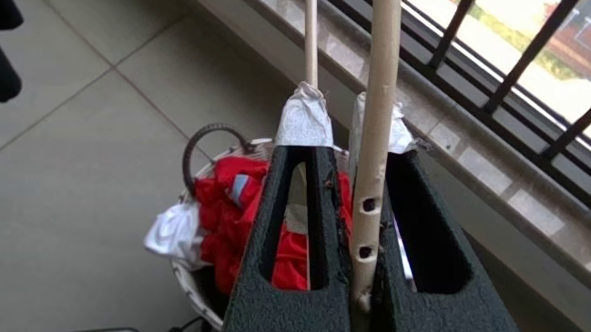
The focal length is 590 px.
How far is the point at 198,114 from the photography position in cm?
135.9

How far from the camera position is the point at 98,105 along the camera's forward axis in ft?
4.437

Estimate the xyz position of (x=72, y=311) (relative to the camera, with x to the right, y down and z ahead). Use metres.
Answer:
(-0.435, 0.282, 1.171)

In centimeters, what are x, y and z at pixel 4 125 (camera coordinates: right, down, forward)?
(-65.2, -9.1, 131.9)

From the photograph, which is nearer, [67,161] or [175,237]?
[175,237]

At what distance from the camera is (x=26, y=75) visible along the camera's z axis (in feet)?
4.499

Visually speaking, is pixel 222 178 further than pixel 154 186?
No

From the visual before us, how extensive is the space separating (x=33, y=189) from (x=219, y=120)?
1.397 ft

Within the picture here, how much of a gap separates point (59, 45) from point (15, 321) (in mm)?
645

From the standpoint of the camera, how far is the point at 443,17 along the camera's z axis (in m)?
1.031

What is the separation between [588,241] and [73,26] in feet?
3.984

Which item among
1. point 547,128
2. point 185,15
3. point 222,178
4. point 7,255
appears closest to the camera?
point 222,178

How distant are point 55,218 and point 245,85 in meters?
0.510

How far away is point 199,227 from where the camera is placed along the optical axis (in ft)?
2.957

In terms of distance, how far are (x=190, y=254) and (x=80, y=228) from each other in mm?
446

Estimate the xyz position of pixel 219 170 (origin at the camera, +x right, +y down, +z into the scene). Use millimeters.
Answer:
(-120, 5, 939)

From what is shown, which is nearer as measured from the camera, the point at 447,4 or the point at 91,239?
the point at 447,4

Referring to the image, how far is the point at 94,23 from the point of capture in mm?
1441

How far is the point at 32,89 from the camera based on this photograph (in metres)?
1.361

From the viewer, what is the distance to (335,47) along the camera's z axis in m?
1.127

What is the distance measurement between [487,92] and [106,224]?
79.9cm

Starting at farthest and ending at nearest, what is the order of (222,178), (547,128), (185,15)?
(185,15), (547,128), (222,178)

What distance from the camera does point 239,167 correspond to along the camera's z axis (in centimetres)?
93.1
